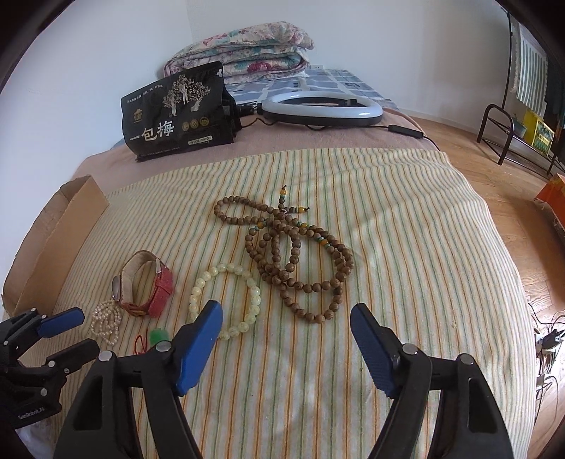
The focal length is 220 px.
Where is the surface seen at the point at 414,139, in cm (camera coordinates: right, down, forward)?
(23.2, -18.9, 30.2)

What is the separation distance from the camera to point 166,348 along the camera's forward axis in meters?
0.07

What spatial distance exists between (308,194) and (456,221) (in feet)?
0.55

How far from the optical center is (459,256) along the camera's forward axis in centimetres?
15.6

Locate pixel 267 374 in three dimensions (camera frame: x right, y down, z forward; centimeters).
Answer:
(-1.1, 8.4, 12.4)

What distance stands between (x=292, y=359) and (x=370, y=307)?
0.220 feet

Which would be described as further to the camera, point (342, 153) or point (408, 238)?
point (342, 153)

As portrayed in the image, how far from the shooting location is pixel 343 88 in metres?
0.63

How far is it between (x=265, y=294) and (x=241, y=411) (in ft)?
0.29

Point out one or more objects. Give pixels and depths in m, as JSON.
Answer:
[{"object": "black snack bag", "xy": [176, 113], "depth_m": 0.296}]

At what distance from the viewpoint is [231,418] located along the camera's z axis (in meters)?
0.10

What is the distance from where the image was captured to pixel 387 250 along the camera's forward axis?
0.558 feet

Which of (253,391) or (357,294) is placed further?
(357,294)

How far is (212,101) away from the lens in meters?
0.28

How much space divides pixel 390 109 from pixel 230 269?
510 mm

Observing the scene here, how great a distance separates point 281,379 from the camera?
121mm

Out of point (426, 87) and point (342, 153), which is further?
point (426, 87)

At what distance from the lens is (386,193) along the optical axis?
0.21m
